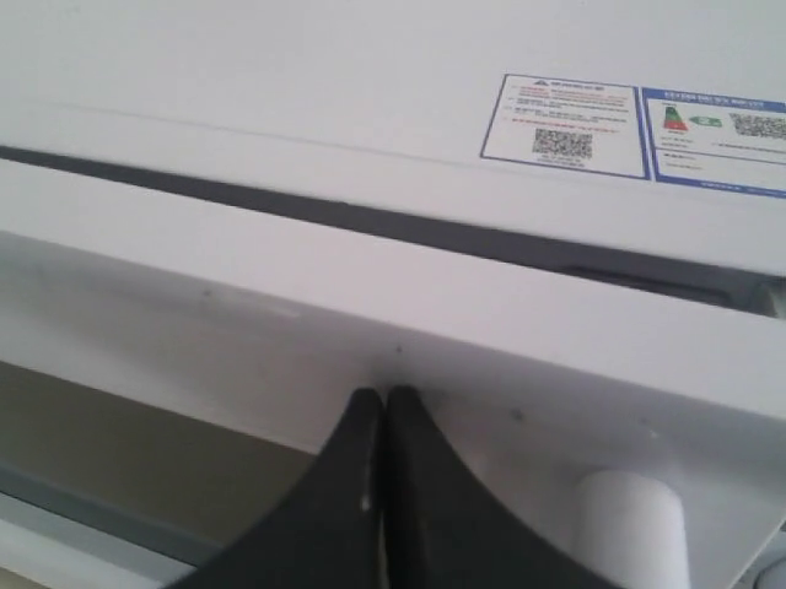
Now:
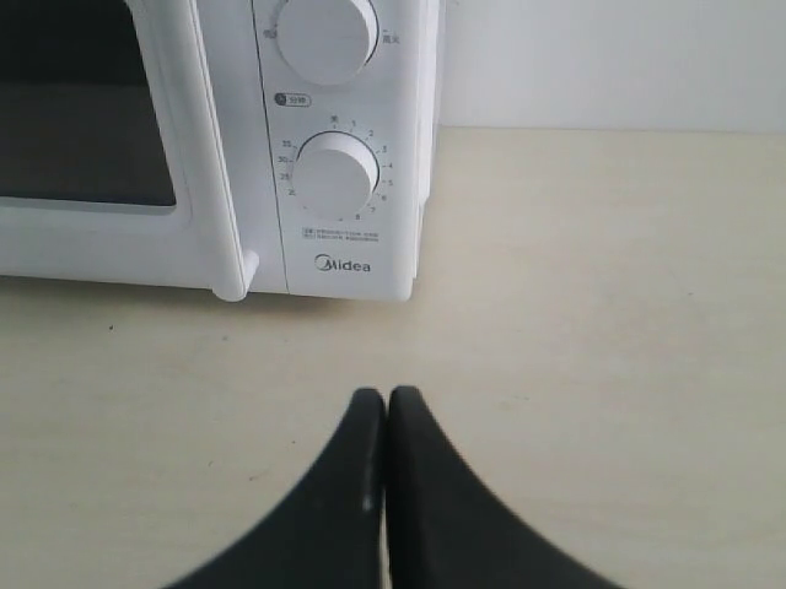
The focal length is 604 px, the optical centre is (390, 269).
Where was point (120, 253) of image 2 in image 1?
out of view
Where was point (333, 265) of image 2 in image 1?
out of view
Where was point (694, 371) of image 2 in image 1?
out of view
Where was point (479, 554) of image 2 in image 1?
on the gripper
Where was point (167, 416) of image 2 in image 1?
out of view
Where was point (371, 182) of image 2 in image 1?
out of view
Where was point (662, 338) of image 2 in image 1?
out of view
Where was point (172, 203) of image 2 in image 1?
out of view
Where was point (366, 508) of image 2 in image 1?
on the gripper
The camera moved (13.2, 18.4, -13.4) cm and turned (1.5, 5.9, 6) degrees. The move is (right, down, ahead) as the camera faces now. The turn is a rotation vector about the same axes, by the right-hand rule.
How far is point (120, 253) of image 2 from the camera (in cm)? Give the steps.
Same point in image 1: out of view, so can't triangulate
Depth: about 38.0 cm
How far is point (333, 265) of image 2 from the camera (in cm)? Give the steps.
Same point in image 1: out of view, so can't triangulate
Depth: about 36.9 cm
